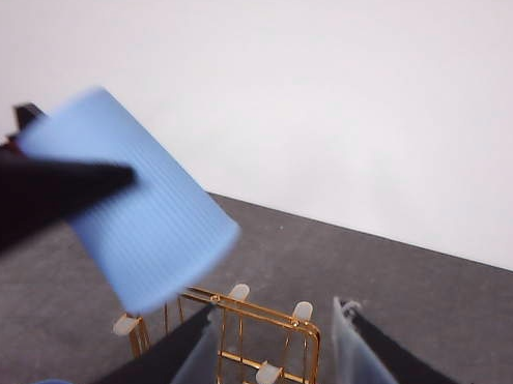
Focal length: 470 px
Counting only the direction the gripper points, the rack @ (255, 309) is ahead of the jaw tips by 30.0 cm.
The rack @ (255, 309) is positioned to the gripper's left.
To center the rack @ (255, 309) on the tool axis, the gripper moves 2.8 cm to the left and 18.4 cm down.
